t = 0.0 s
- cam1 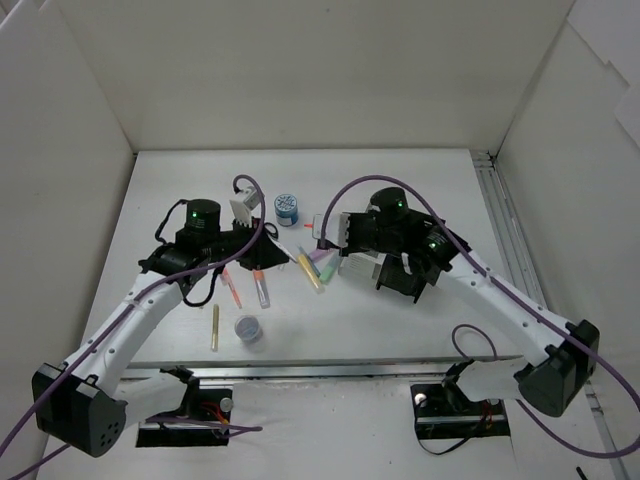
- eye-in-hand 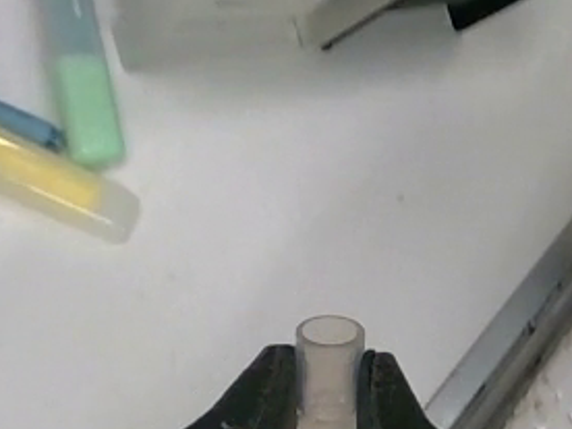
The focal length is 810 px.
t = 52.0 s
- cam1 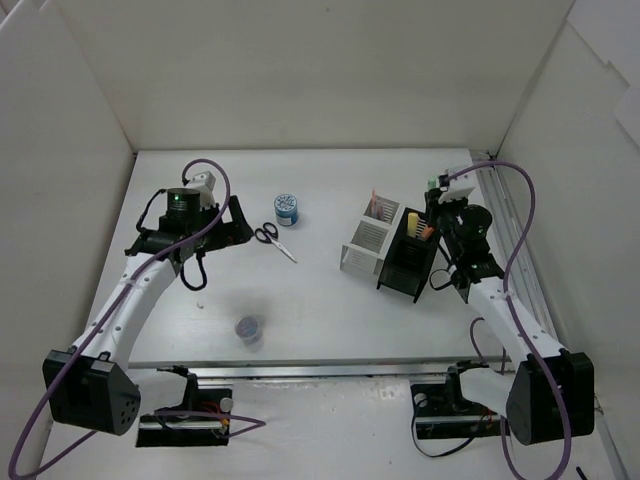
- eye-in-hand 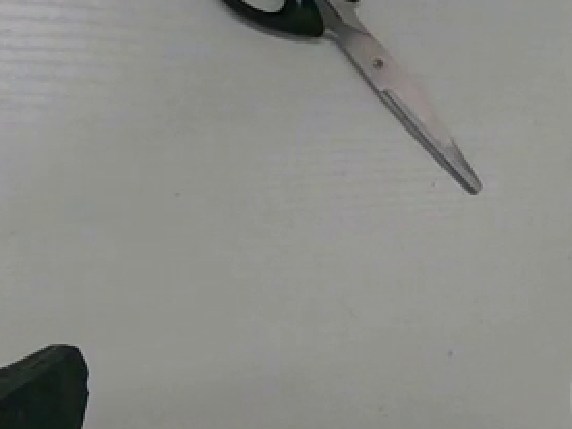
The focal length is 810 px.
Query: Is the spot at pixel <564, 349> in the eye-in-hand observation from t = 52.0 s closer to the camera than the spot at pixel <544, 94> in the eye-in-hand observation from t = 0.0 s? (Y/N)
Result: Y.
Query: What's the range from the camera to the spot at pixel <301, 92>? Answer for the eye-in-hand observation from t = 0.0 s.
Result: Approx. 42.7 cm.
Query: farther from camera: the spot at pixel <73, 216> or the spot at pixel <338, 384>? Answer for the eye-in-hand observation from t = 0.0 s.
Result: The spot at pixel <73, 216>.
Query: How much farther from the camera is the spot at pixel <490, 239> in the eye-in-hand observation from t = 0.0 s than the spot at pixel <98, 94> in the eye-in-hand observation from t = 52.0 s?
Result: 16.6 cm.
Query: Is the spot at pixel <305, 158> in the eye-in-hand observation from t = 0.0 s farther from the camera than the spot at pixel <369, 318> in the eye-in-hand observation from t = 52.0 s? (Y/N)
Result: Y.
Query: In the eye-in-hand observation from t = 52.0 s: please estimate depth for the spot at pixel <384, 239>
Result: Approx. 34.3 cm.
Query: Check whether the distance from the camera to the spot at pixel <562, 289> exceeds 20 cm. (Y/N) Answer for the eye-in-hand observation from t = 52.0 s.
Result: Y.
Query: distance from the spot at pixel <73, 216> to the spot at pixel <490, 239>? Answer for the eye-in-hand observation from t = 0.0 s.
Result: Approx. 24.7 cm.
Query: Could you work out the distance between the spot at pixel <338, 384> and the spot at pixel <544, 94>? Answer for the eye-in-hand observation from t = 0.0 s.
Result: Approx. 43.4 cm.
